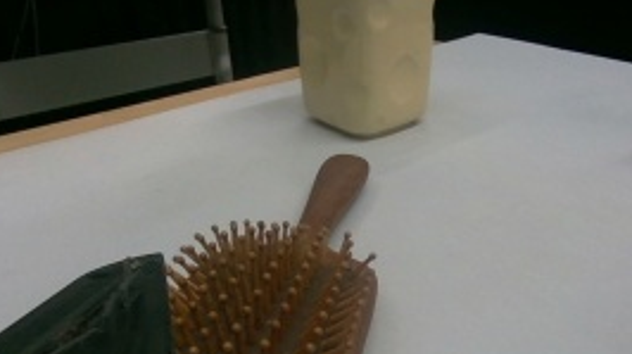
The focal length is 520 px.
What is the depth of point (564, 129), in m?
0.42
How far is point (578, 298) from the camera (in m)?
0.24
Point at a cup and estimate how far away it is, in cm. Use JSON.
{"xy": [367, 43], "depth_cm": 34.7}
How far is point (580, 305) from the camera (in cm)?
23.8
